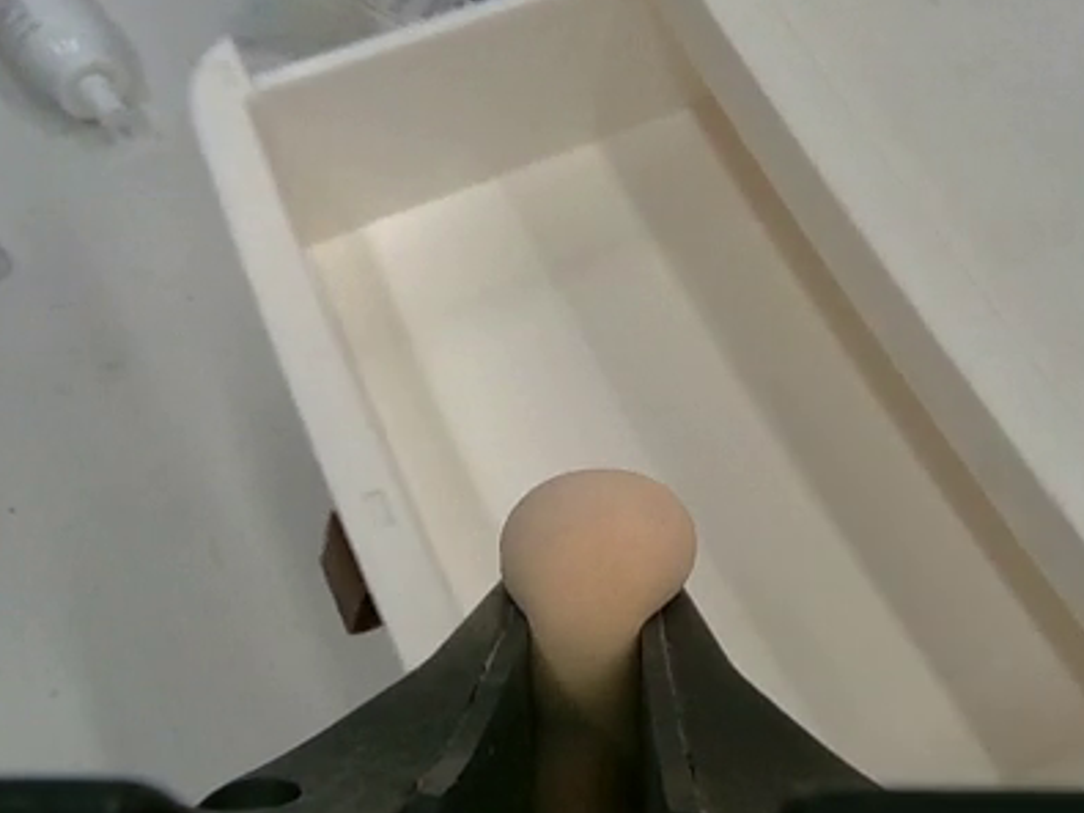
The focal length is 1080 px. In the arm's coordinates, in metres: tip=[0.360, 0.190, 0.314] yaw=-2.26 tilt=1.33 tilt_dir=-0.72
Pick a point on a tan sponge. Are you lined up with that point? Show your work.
Tan sponge: pixel (594, 550)
Going straight down, the gripper lands at: (594, 597)
Gap right in the image ≈ -0.002 m
Gap up in the image ≈ -0.003 m
Image right, in the arm's axes = (cos(yaw), sin(yaw)) = (cos(-2.26), sin(-2.26)) = (-0.636, -0.772)
Image up, in the arm's axes = (-sin(yaw), cos(yaw)) = (0.772, -0.636)
Move = gap right * image right + gap up * image up = -0.002 * (-0.636, -0.772) + (-0.003) * (0.772, -0.636) = (-0.001, 0.003) m
New position = tip + move = (0.360, 0.190) + (-0.001, 0.003) = (0.359, 0.193) m
Length of the move = sqrt((-0.001)^2 + 0.003^2) = 0.003 m
Lined up (within 0.02 m)? 0.003 < 0.02, so yes
